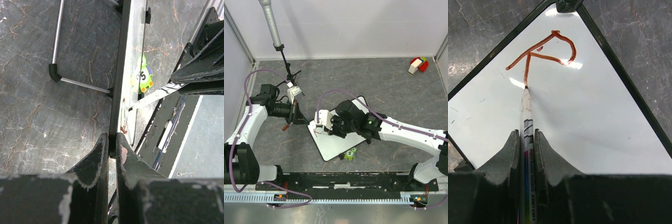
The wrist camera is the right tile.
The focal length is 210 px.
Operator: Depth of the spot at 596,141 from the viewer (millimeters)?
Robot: That's 183 mm.
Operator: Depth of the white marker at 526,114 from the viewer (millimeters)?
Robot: That's 155 mm.
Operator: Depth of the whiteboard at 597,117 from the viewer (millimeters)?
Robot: That's 174 mm.
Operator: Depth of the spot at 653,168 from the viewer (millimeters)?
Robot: That's 176 mm.
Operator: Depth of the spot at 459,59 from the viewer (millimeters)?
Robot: That's 268 mm.
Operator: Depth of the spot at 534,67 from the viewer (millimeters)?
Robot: That's 173 mm.
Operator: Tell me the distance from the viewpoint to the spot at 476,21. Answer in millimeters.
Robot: The depth is 275 mm.
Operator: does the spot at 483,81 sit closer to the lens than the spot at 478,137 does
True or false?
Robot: True.
